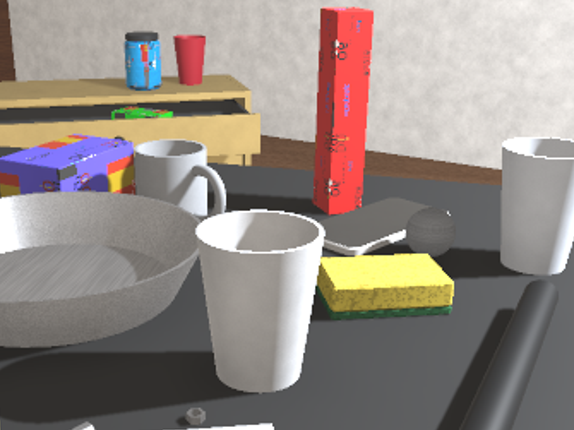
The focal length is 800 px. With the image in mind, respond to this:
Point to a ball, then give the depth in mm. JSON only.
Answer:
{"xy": [430, 232], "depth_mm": 684}

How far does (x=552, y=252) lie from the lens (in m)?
0.668

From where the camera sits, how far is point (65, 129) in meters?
1.623

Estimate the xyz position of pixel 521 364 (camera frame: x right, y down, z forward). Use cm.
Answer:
(13.9, 8.9, 48.2)

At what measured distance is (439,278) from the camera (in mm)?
595

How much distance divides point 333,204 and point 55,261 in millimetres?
284

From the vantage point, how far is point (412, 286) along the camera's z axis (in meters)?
0.585

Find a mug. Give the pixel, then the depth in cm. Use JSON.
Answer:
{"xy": [179, 175], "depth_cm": 71.4}

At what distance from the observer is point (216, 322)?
47.7 cm

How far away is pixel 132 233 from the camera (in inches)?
27.55

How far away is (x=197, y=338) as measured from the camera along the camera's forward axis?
55.0cm

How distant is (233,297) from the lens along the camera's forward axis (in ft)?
1.504

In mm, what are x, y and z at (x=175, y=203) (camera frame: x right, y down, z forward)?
(-101, -11, 721)

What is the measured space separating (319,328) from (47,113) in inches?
56.55

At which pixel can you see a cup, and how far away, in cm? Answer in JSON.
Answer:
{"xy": [259, 293], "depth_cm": 45.4}

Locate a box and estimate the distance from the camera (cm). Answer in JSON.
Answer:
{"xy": [341, 107], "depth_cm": 77.9}
